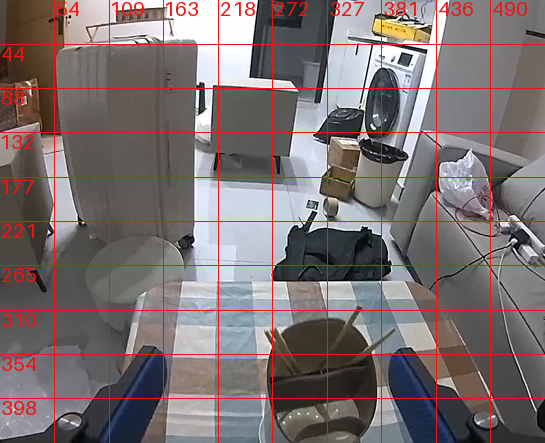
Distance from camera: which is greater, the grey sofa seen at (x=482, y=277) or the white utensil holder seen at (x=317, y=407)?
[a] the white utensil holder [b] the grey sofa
b
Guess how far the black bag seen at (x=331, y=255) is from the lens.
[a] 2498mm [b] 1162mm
b
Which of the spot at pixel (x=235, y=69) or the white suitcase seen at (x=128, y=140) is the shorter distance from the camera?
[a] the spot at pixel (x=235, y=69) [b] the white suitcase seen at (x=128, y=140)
b
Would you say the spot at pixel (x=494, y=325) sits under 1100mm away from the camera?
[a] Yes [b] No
a
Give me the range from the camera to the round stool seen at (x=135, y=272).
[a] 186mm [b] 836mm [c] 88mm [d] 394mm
b
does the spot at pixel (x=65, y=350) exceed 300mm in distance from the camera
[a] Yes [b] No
a
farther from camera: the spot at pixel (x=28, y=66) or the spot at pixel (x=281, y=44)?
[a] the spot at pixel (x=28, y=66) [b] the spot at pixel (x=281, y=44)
b
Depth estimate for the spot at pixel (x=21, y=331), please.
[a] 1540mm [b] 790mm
b
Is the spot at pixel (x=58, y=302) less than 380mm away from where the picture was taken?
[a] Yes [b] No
b
